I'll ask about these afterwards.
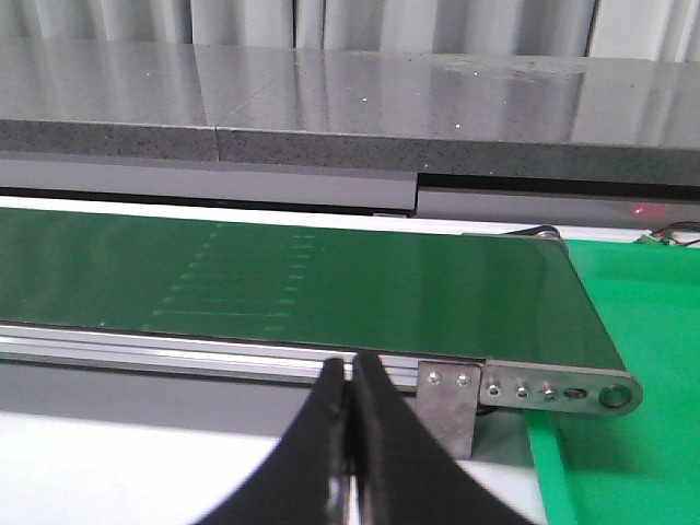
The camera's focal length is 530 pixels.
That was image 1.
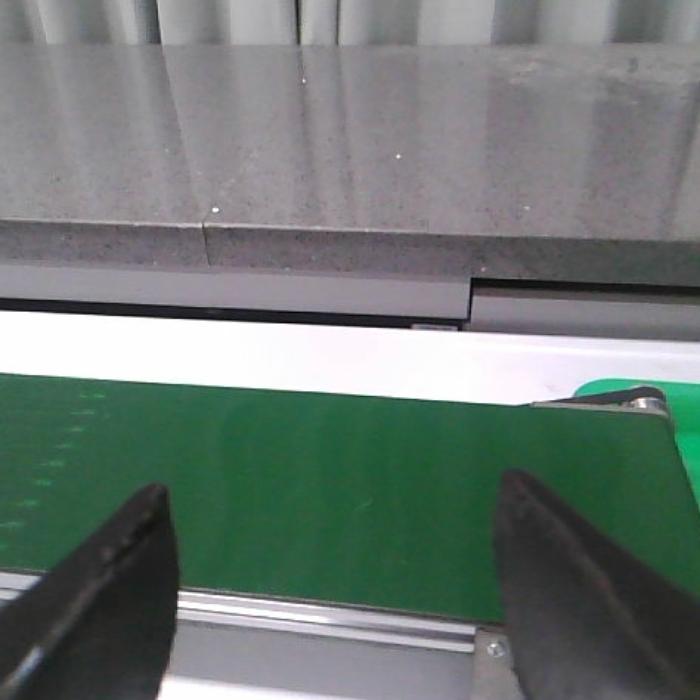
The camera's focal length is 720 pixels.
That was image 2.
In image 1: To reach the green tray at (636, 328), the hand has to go right.
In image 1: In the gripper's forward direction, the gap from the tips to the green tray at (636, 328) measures 11.0 in.
